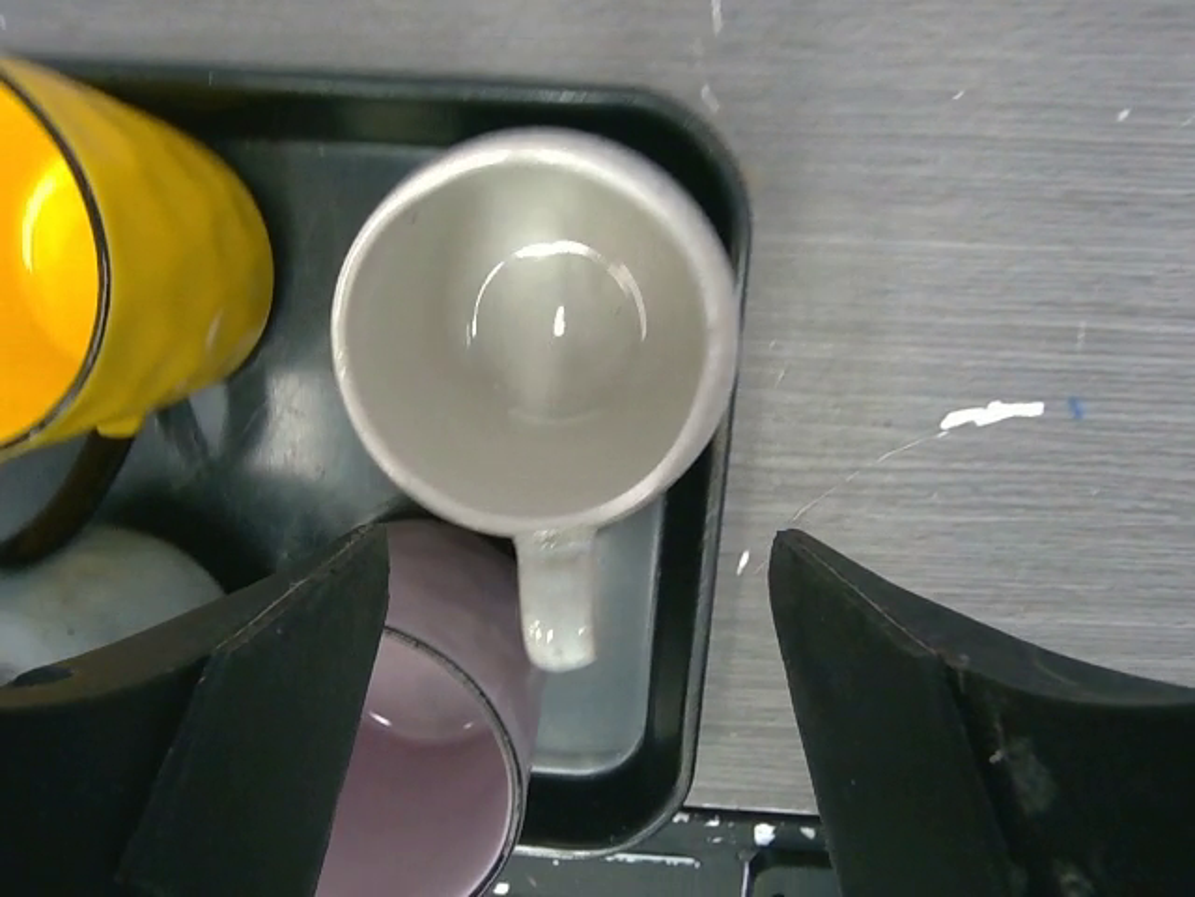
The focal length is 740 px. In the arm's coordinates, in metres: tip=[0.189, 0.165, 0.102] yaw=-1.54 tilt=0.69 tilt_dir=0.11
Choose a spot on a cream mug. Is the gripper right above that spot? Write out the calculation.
Cream mug: at (536, 307)
Spot straight below the gripper: (580, 532)
Gap right in the image ≈ -0.020 m
Gap up in the image ≈ 0.049 m
Image right, in the arm's axes = (cos(yaw), sin(yaw)) = (cos(-1.54), sin(-1.54)) = (0.031, -1.000)
Image up, in the arm's axes = (-sin(yaw), cos(yaw)) = (1.000, 0.031)
Move = gap right × image right + gap up × image up = -0.020 × (0.031, -1.000) + 0.049 × (1.000, 0.031) = (0.048, 0.022) m
Goal = tip + move = (0.189, 0.165) + (0.048, 0.022) = (0.237, 0.187) m
Length of the move = √(0.048² + 0.022²) = 0.053 m
Lined up (within 0.02 m)? 0.053 ≥ 0.02, so no
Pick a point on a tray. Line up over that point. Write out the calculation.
Tray: at (251, 475)
Spot straight below the gripper: (580, 532)
Gap right in the image ≈ -0.116 m
Gap up in the image ≈ -0.006 m (as if seen from straight overhead; perspective puts the point's pixel above the landing spot)
Image right, in the arm's axes = (cos(yaw), sin(yaw)) = (cos(-1.54), sin(-1.54)) = (0.031, -1.000)
Image up, in the arm's axes = (-sin(yaw), cos(yaw)) = (1.000, 0.031)
Move = gap right × image right + gap up × image up = -0.116 × (0.031, -1.000) + (-0.006) × (1.000, 0.031) = (-0.010, 0.116) m
Goal = tip + move = (0.189, 0.165) + (-0.010, 0.116) = (0.179, 0.281) m
Length of the move = √((-0.010)² + 0.116²) = 0.116 m
Lined up before moving (within 0.02 m)? 0.116 ≥ 0.02, so no
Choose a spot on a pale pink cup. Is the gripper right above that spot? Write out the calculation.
Pale pink cup: at (434, 795)
Spot straight below the gripper: (580, 532)
Gap right in the image ≈ -0.045 m
Gap up in the image ≈ -0.091 m
Image right, in the arm's axes = (cos(yaw), sin(yaw)) = (cos(-1.54), sin(-1.54)) = (0.031, -1.000)
Image up, in the arm's axes = (-sin(yaw), cos(yaw)) = (1.000, 0.031)
Move = gap right × image right + gap up × image up = -0.045 × (0.031, -1.000) + (-0.091) × (1.000, 0.031) = (-0.092, 0.042) m
Goal = tip + move = (0.189, 0.165) + (-0.092, 0.042) = (0.097, 0.207) m
Length of the move = √((-0.092)² + 0.042²) = 0.101 m
Lined up (within 0.02 m)? 0.101 ≥ 0.02, so no
